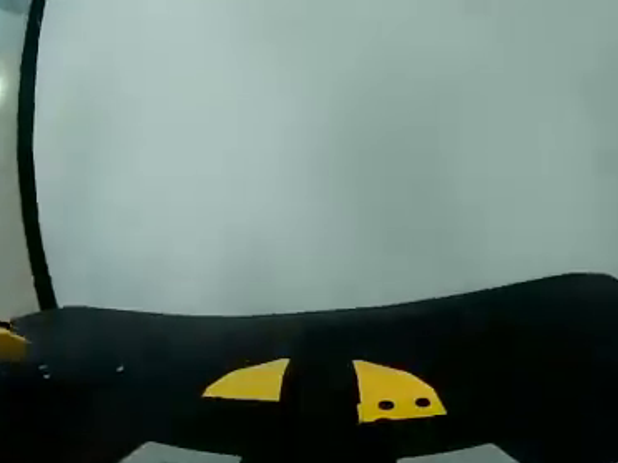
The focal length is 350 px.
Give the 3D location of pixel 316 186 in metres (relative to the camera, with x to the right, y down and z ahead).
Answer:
(0.010, -0.062, 0.484)

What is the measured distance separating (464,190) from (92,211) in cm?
76.1

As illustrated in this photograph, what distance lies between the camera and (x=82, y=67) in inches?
26.84

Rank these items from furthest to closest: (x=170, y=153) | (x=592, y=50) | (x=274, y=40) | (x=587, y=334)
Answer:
(x=170, y=153) > (x=274, y=40) > (x=592, y=50) > (x=587, y=334)

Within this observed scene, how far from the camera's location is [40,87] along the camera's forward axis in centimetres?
78.7

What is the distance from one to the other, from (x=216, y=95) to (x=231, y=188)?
0.513 ft

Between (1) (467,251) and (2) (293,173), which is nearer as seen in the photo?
(1) (467,251)

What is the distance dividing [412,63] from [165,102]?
43.5cm

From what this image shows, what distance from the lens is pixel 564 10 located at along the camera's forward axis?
30.6 cm

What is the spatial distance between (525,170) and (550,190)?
43 mm

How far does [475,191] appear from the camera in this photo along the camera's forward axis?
402mm

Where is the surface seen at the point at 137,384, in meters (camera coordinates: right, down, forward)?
(-0.189, 0.170, 0.326)

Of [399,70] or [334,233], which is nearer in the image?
[399,70]

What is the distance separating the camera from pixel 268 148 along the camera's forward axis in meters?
0.504

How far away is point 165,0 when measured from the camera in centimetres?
55.6

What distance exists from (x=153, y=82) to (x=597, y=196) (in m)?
0.755

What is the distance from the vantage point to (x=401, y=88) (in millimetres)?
418

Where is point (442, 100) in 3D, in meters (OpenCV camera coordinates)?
(0.169, -0.166, 0.400)

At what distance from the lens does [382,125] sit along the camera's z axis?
17.14 inches

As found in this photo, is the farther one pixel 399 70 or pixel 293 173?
pixel 293 173

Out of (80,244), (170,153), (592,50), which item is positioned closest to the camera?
(592,50)

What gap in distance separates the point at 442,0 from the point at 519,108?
0.594 ft

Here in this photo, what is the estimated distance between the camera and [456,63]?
384 millimetres
